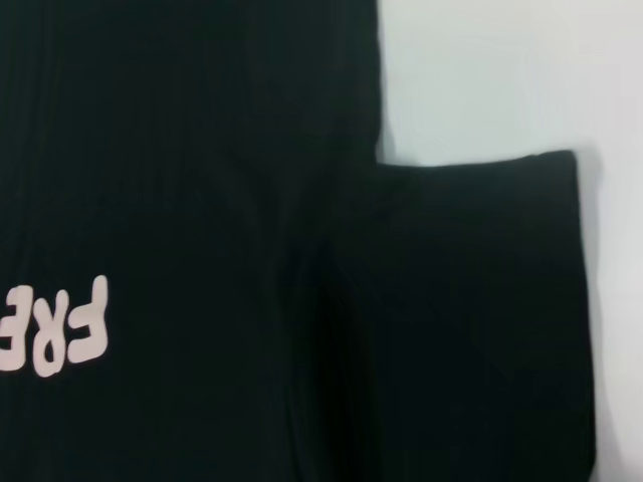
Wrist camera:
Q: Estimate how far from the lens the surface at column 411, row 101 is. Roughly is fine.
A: Approx. 0.26 metres.
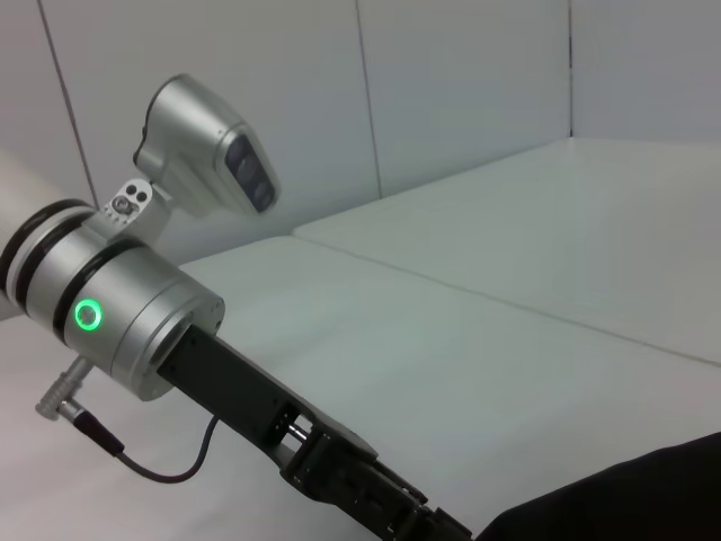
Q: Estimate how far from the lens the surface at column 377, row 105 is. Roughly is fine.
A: Approx. 1.00 metres.
